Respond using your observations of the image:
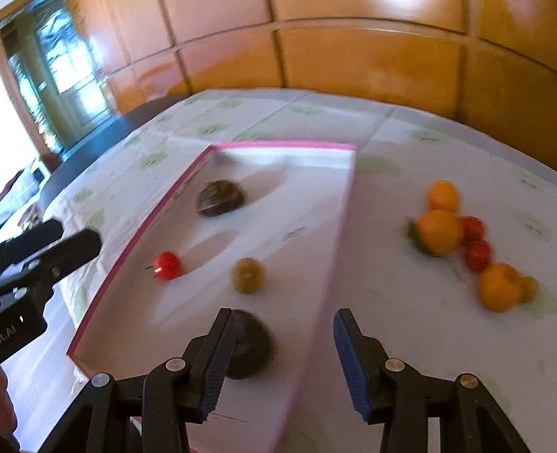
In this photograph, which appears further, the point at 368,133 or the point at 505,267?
the point at 368,133

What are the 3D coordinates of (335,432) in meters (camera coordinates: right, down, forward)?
(0.035, 0.128, 0.123)

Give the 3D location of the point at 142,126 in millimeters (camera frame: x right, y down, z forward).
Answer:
(-363, -272, 597)

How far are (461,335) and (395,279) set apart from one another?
2.85 inches

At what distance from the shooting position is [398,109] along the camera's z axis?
393 mm

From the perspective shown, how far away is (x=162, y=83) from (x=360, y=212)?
36.33 inches

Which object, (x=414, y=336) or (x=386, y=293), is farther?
(x=386, y=293)

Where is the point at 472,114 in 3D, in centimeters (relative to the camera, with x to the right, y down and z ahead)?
(33.5, -20.5, 33.6)

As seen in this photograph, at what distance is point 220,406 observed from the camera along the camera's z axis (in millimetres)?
144

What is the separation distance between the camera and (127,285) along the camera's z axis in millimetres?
225

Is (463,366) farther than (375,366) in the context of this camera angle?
Yes

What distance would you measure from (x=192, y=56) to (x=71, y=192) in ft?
1.67

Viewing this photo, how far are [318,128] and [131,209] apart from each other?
295 millimetres

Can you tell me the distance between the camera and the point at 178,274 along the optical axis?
0.22 metres

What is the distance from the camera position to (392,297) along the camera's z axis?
0.18m

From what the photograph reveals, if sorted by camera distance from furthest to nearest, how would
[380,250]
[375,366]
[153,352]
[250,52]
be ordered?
1. [250,52]
2. [380,250]
3. [153,352]
4. [375,366]

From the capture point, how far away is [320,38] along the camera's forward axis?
0.42 m

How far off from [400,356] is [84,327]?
25.9 cm

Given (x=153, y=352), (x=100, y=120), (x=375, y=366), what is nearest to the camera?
(x=375, y=366)

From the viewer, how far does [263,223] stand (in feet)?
0.83

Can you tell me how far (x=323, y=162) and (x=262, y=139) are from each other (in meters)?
0.12

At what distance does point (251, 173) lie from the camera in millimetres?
316

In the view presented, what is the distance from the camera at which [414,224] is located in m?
0.20
